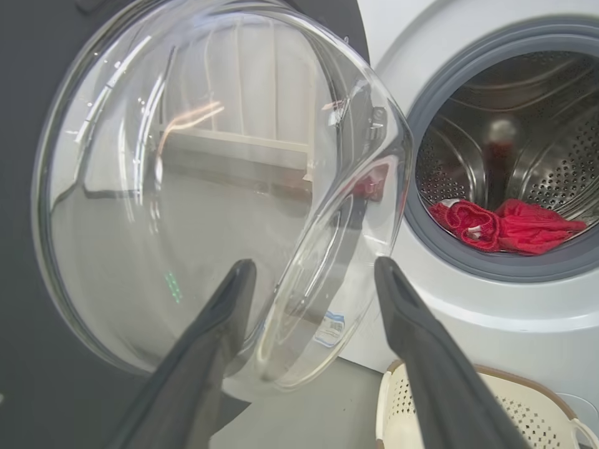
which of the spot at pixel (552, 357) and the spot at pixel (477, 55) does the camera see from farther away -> The spot at pixel (552, 357)
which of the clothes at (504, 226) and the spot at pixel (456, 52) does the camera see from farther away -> The clothes at (504, 226)
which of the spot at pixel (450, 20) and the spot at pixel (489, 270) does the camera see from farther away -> The spot at pixel (489, 270)
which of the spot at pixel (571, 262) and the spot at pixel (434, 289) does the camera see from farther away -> The spot at pixel (434, 289)
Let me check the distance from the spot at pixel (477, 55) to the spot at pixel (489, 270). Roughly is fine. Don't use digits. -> Twelve inches
